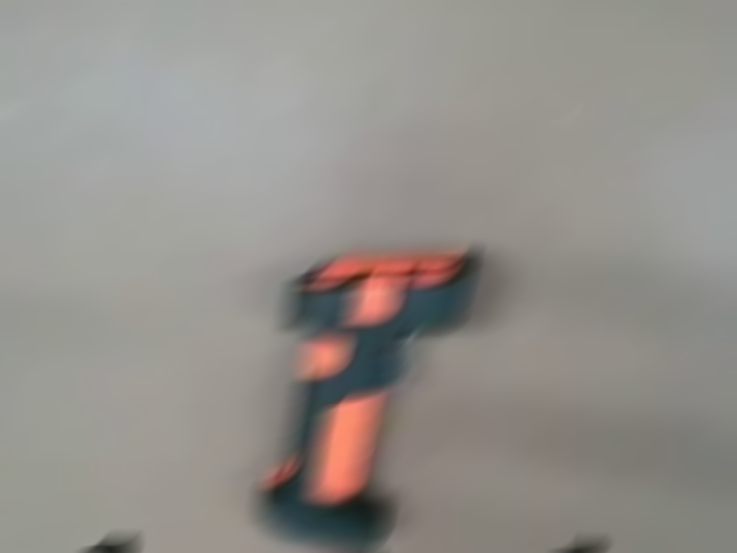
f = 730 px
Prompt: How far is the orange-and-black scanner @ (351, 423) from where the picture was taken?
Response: ~43.4 centimetres

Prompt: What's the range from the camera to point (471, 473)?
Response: ~46.2 centimetres

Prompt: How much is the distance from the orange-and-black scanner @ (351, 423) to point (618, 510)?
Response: ~18.4 centimetres

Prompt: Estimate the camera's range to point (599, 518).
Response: ~45.7 centimetres

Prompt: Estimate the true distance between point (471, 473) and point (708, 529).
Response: ~15.7 centimetres

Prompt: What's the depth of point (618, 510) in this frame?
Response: ~45.5 centimetres

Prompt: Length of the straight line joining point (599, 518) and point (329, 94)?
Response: ~31.8 centimetres

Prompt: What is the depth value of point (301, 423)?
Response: ~43.7 centimetres

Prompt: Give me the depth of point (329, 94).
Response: ~44.5 centimetres

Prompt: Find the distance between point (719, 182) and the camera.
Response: ~42.7 centimetres

